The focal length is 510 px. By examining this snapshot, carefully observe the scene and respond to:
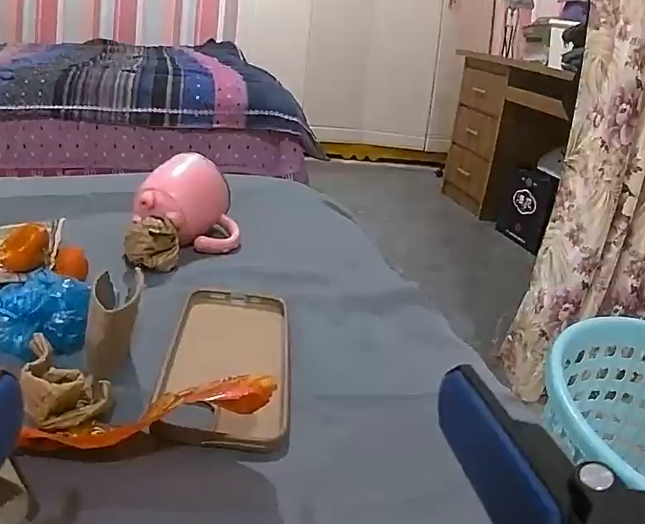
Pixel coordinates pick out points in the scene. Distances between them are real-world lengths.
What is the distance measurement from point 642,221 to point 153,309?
0.939m

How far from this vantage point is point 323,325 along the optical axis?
1.212 ft

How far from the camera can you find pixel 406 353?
1.161ft

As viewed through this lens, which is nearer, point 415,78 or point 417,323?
point 417,323

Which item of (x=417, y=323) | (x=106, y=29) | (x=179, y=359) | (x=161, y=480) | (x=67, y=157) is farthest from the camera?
(x=106, y=29)

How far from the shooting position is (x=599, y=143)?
0.809m

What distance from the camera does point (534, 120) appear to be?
6.792ft

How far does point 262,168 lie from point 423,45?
74.09 inches

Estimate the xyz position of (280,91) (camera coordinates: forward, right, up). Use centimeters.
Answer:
(143.6, -11.5, 50.4)

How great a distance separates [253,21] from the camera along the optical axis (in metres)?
2.428

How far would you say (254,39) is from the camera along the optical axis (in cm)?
247.5

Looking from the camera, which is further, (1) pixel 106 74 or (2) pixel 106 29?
(2) pixel 106 29

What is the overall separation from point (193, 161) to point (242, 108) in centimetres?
88.8

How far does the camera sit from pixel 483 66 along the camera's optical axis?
7.083 feet

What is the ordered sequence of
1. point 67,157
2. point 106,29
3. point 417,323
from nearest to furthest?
point 417,323, point 67,157, point 106,29

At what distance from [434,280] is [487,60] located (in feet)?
3.706

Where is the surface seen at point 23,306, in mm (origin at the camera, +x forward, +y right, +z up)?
(256, -172, -29)

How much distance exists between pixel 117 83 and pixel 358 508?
128.7 cm

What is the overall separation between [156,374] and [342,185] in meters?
2.191

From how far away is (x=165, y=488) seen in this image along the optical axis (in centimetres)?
21.8

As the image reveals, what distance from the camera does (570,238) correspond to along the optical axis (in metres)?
0.893

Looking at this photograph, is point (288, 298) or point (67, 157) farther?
point (67, 157)

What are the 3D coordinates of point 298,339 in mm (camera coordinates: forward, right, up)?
(348, -16, -54)
